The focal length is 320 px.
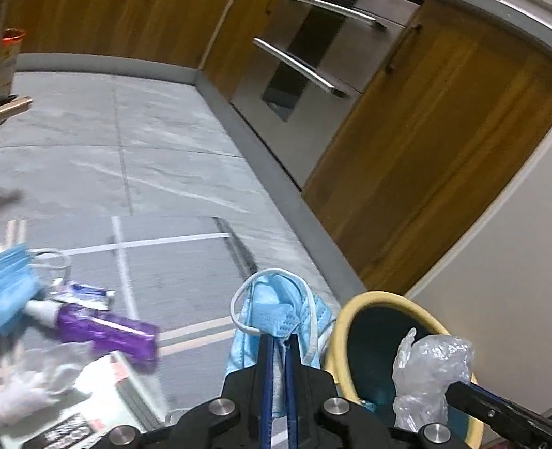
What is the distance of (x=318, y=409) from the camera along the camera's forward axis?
0.235 feet

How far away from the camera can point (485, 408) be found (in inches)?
5.92

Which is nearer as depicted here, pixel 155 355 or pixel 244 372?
pixel 244 372

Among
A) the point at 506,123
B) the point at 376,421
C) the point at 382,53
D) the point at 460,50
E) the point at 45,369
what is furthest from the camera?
the point at 382,53

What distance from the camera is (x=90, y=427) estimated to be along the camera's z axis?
0.16 meters

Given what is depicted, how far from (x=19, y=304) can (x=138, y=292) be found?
122 millimetres

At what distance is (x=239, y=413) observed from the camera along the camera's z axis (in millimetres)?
70

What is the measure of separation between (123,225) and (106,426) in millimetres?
230

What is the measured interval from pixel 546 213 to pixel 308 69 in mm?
741

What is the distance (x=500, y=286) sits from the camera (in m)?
0.36

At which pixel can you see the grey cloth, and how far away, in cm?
[190, 262], 34.5 cm

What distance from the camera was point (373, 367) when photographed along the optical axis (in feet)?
1.52

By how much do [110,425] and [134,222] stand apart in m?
0.24

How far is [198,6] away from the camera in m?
1.24

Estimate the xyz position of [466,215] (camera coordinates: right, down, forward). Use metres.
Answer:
(0.347, -0.026, 0.509)

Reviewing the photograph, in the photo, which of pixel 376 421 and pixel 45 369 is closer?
pixel 376 421

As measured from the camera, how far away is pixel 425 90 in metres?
0.57

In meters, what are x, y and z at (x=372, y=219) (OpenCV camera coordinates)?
(0.212, -0.015, 0.683)
